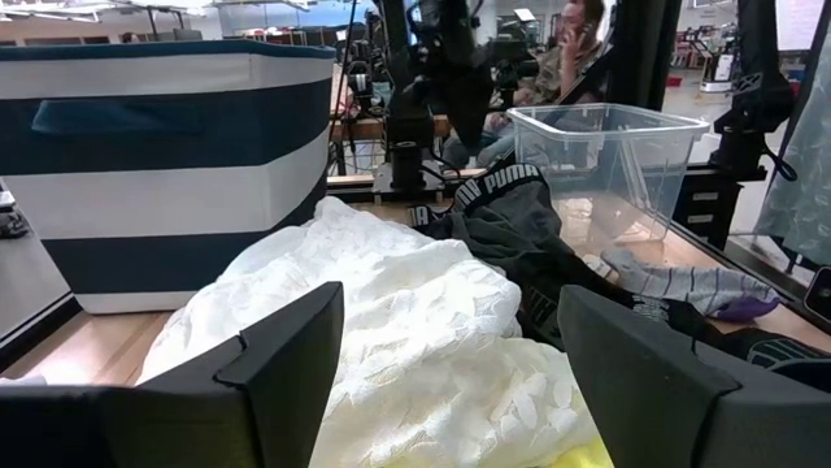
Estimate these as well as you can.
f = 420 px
Is the sock at column 725, row 293 right of the gripper or left of it?
right

What is the distance that the fingertips are from the white cloth at column 455, row 397? (Unit: inches)
5.1

Does the TCP fall short of the sock at column 725, row 293 after 30 inches along its heading? Write 1 for yes and 0 for no.
0

